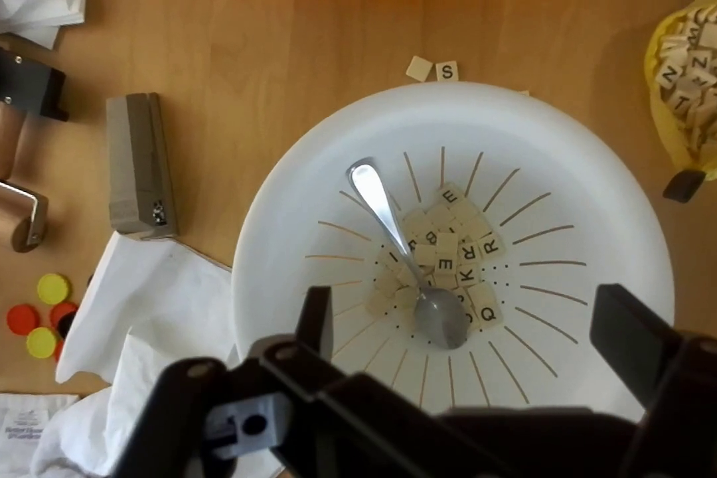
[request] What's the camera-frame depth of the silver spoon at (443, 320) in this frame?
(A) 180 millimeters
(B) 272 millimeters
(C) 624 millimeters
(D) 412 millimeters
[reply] (D) 412 millimeters
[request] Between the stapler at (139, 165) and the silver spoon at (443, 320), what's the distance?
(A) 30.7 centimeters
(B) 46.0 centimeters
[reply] (A) 30.7 centimeters
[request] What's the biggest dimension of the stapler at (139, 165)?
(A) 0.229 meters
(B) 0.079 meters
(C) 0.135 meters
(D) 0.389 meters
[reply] (C) 0.135 meters
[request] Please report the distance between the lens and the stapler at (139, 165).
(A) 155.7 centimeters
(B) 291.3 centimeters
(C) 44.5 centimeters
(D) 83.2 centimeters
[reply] (C) 44.5 centimeters
